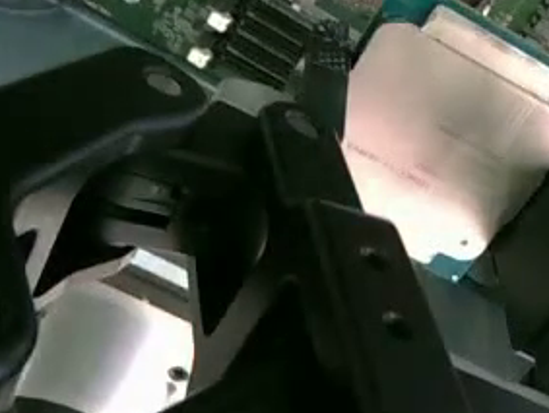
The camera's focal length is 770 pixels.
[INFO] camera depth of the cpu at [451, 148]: 14.0 cm
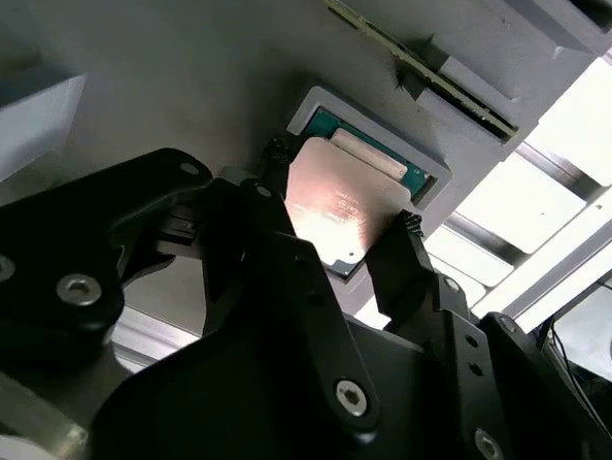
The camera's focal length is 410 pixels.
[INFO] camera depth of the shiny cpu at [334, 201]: 14.5 cm
